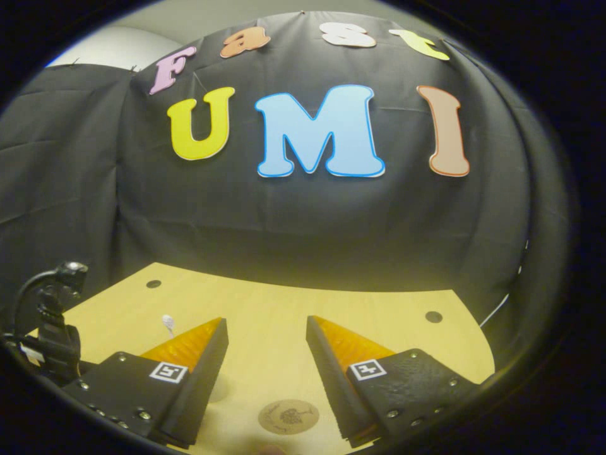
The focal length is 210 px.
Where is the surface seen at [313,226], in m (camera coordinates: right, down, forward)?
(0.029, -0.003, 0.562)

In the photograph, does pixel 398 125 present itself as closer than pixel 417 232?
Yes

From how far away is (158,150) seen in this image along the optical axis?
0.586m

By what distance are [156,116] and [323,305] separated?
990 mm

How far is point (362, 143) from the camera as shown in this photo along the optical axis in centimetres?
45.8

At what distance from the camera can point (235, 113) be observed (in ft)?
1.737

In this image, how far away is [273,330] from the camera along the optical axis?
0.388m

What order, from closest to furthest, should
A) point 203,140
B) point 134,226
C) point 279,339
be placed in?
point 279,339 → point 203,140 → point 134,226

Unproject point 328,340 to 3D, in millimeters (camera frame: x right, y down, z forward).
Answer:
(19, 79, 108)

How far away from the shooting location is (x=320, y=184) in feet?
1.723

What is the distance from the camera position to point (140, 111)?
538 millimetres

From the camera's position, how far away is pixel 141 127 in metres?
0.559

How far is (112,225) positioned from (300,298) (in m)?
0.882

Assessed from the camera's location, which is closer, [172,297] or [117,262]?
[172,297]

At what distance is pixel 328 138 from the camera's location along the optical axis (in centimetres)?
48.2

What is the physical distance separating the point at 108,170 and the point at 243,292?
863 mm

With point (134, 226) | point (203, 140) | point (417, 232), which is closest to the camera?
point (417, 232)

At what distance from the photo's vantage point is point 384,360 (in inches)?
2.82

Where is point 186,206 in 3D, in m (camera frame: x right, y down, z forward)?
(-0.413, -0.087, 0.635)

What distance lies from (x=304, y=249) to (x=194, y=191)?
0.437 meters

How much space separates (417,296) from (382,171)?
0.417m

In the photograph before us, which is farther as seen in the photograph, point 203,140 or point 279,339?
point 203,140

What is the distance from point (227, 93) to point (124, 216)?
29.33 inches
